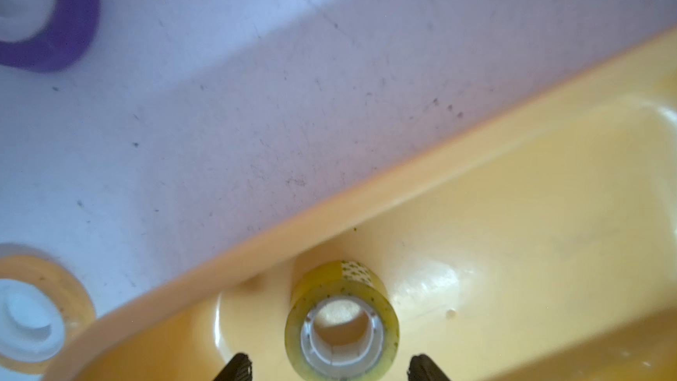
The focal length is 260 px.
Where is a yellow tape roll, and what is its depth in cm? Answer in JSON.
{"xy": [344, 367], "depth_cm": 11.5}
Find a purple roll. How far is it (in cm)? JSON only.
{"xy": [51, 49], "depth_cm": 9.0}
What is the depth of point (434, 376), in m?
0.080
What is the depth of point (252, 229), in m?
0.115
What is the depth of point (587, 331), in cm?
13.3
